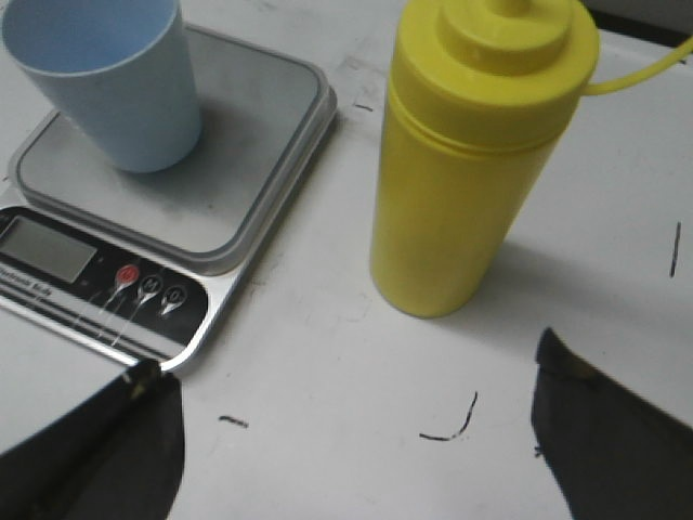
Of the surface at x=261, y=252 and the surface at x=523, y=44, the camera is closer to the surface at x=523, y=44.
Seen from the camera, the surface at x=78, y=172 lies at a depth of 29 cm.
The surface at x=544, y=419 lies at roughly 11 cm from the camera.
Given the surface at x=87, y=161 and the surface at x=213, y=483, the farther one from the lens is the surface at x=87, y=161.
Judging by eye, the surface at x=211, y=295 is 28 cm from the camera.
